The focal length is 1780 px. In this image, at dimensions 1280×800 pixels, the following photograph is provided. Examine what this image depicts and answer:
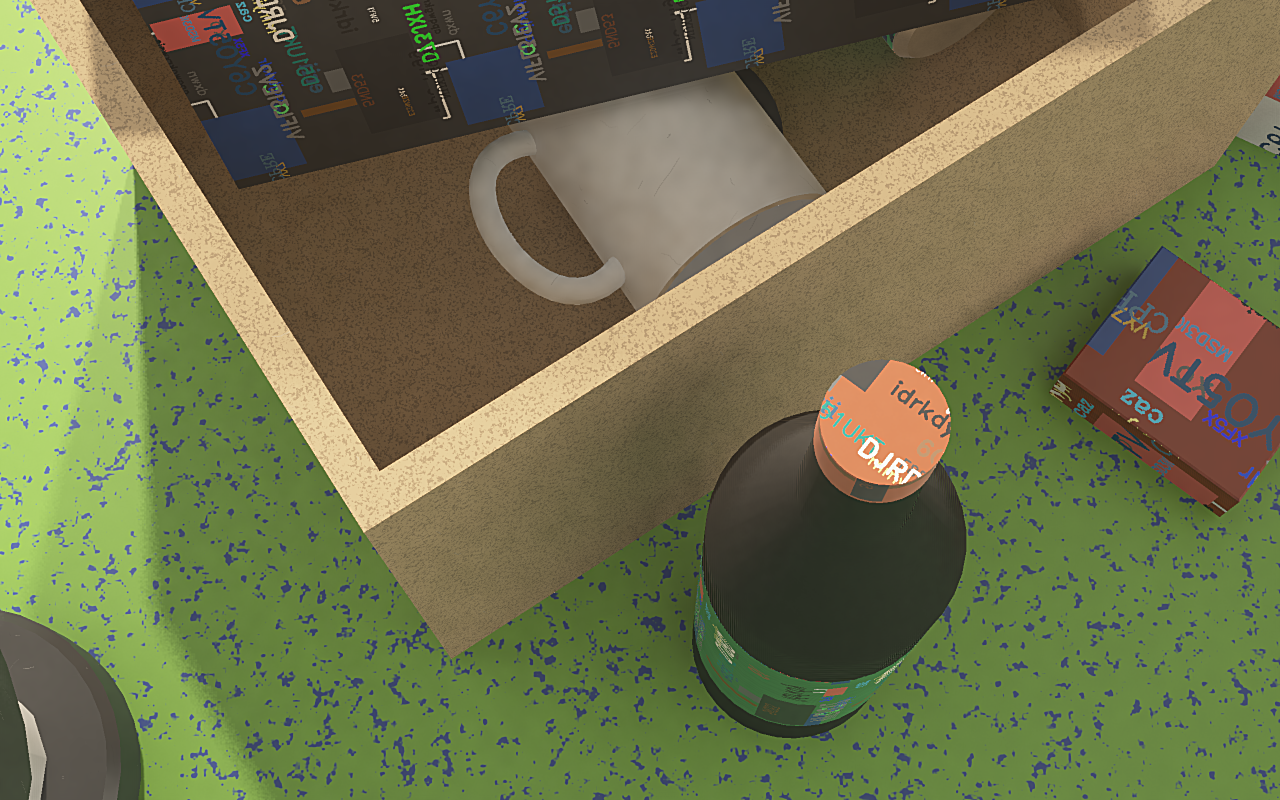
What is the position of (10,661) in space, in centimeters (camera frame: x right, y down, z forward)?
(-23.4, 9.7, 66.0)

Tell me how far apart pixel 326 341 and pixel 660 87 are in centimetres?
19.1

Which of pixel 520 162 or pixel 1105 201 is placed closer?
pixel 1105 201

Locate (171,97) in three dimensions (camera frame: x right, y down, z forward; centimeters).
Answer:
(-18.9, -12.2, 71.8)

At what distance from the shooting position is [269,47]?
580 mm

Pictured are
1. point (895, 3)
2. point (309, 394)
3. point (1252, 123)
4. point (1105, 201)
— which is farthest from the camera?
point (1252, 123)

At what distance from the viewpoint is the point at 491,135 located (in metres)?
0.757

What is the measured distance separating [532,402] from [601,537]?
0.590ft

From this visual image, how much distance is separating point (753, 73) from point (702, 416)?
201 mm

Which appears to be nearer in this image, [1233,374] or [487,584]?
[487,584]

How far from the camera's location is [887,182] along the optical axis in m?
0.513

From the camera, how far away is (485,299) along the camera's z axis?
28.93 inches

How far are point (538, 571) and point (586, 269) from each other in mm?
146

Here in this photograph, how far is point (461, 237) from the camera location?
2.438 feet

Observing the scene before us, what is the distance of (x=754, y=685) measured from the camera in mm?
586

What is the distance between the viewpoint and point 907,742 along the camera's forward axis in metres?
0.683

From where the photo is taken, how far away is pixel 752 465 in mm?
503
